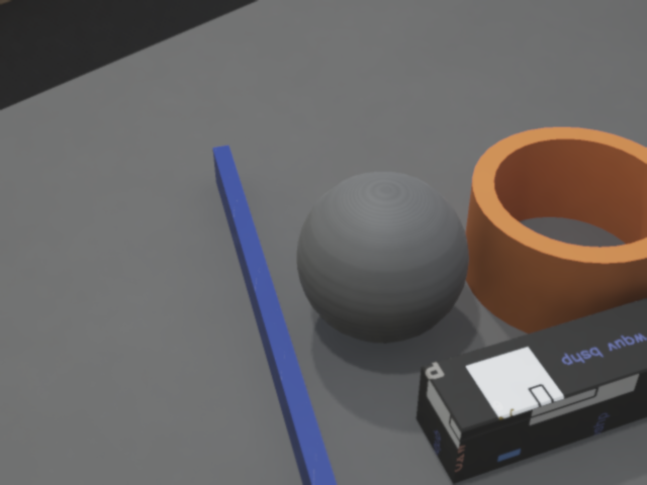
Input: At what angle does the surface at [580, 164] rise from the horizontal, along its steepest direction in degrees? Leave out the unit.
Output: 90
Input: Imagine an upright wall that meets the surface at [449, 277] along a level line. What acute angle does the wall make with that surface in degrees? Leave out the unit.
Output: 15
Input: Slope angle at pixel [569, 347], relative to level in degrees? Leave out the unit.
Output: 0
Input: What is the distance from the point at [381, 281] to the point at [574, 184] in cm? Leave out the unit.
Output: 14
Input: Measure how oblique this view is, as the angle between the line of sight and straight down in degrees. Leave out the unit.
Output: 48
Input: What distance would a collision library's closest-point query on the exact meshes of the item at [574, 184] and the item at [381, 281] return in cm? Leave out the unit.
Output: 1
